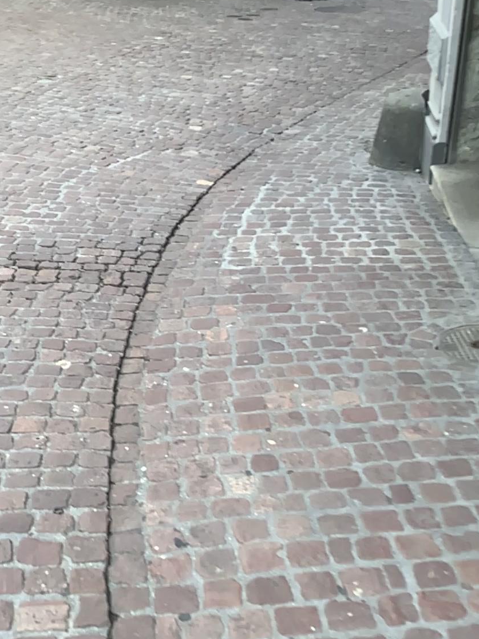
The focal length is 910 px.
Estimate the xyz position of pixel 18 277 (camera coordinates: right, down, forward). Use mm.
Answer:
(-938, -181, 3821)

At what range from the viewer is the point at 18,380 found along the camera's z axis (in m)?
3.01

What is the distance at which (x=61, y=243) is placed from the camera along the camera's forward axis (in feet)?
13.8

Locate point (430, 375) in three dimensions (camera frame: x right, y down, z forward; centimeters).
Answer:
(62, 18, 300)

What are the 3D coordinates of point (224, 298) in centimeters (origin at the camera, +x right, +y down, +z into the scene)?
(-6, -8, 364)

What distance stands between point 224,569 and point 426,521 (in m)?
0.52

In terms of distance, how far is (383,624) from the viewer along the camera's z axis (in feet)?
6.54

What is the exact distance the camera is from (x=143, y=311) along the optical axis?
355 cm

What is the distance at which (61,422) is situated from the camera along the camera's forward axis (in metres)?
2.78

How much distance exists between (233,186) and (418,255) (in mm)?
1355

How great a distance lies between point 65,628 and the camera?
2000 millimetres

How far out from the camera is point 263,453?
2615 mm

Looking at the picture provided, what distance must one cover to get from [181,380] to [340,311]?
0.78 metres

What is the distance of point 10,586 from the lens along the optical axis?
6.91 ft

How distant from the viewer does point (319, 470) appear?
2528 millimetres

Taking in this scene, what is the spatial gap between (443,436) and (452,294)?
108 centimetres
